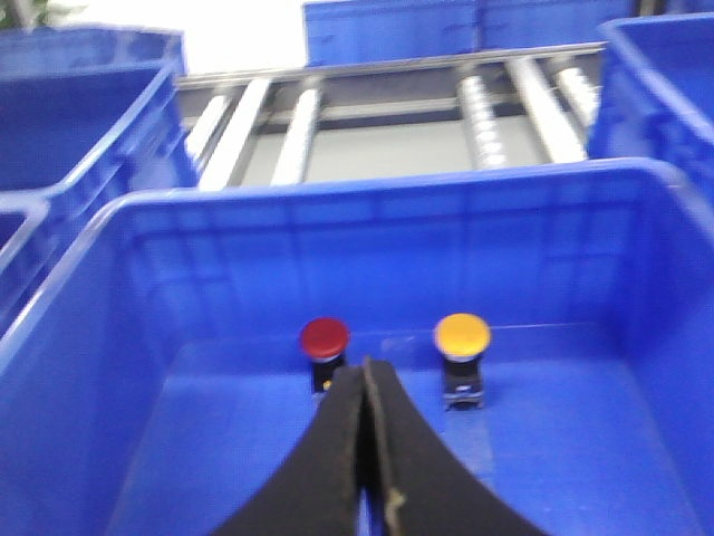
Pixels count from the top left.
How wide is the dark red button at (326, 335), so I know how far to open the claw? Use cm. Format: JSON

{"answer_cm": 3.7}

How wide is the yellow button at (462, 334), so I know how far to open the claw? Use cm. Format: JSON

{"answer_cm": 4.0}

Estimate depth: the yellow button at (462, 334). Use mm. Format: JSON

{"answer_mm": 404}

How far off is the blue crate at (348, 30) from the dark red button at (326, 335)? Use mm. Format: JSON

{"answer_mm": 1141}

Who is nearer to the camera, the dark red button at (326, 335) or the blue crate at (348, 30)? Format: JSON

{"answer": "dark red button"}

